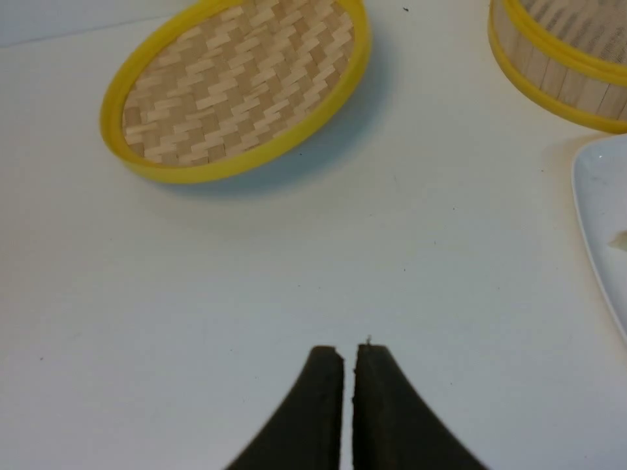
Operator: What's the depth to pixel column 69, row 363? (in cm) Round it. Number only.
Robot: 48
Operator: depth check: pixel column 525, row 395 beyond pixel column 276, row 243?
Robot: no
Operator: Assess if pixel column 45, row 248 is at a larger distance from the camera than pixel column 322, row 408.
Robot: yes
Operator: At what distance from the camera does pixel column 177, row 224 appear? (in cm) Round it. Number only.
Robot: 53
